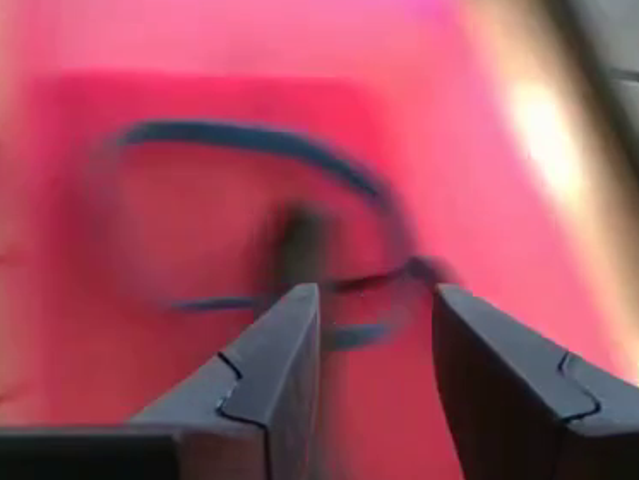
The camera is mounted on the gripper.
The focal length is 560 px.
farther from camera (the surface at (444,237) vs the surface at (175,359)): the surface at (444,237)
the surface at (444,189) z-depth: 27 cm
3D dist the surface at (444,237) to the surface at (191,100): 14 cm
measured distance the surface at (444,189) to the surface at (324,124): 7 cm
Euclidean the surface at (175,359)–the surface at (442,35): 19 cm
the surface at (442,35) distance from lens: 26 cm
estimated depth of the surface at (191,100): 25 cm
